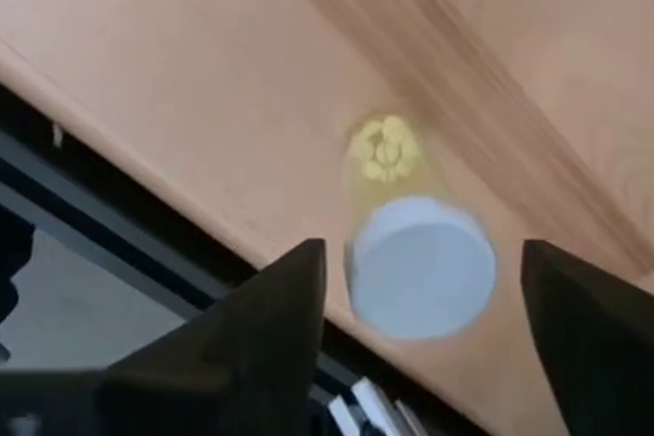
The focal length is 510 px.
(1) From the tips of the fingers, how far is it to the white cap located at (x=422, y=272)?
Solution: 22mm
